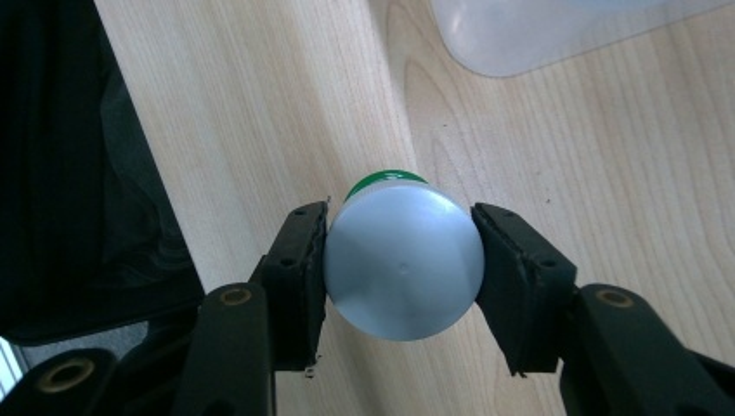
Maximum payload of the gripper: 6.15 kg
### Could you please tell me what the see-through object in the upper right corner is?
A clear plastic container.

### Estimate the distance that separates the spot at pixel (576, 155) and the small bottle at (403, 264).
Measured in 3D, the distance from the spot at pixel (576, 155) to the small bottle at (403, 264) is 0.134 metres.

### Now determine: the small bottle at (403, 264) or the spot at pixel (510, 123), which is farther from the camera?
Of the small bottle at (403, 264) and the spot at pixel (510, 123), the camera is farther from the spot at pixel (510, 123).

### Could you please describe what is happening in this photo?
A black two-fingered gripper is holding a round item with a pale grey top and a bit of green showing behind it. Below it is a light wood-grain surface, with part of a see-through plastic container at the upper right. Dark fabric is visible on the left side.

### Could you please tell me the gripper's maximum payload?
The gripper's maximum payload is 6.15 kg.

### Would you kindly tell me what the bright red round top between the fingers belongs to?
The top is pale grey, not red.

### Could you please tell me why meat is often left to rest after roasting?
Resting helps the meat hold on to its juices when it is carved.

